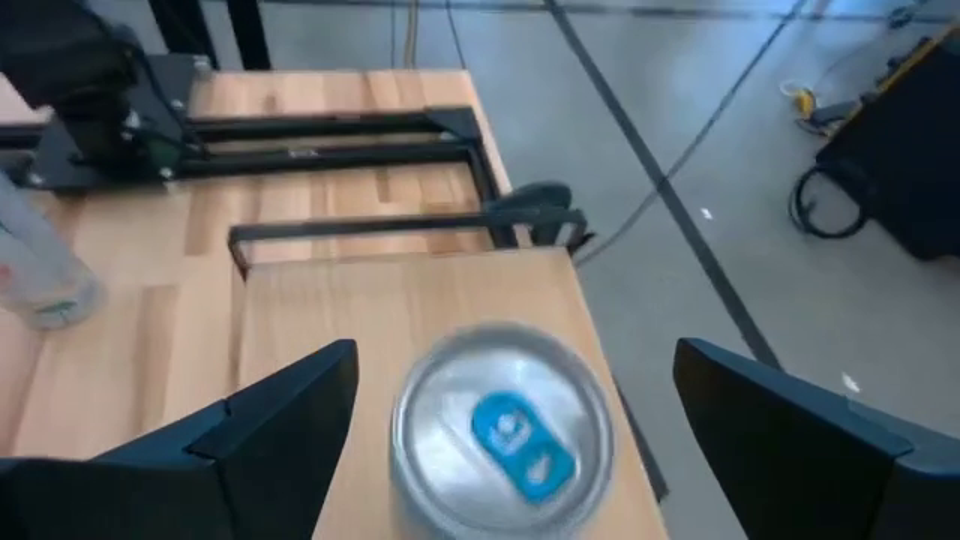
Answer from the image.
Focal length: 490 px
Measured horizontally, which side edge of the photo is a shorter distance from the white can at (51, 291): right or left? Left.
If someone behind the camera can't find the blue-tab can at (501, 434), should I say check to the left or right of the white can at (51, 291)? Right.
With fake shallow focus locked on the nearest part of the scene, which of the white can at (51, 291) or the blue-tab can at (501, 434) would look crisper? The blue-tab can.
Counting pixel rows from the top of the image, which of the blue-tab can at (501, 434) or the white can at (51, 291) has the lower row index? The white can.
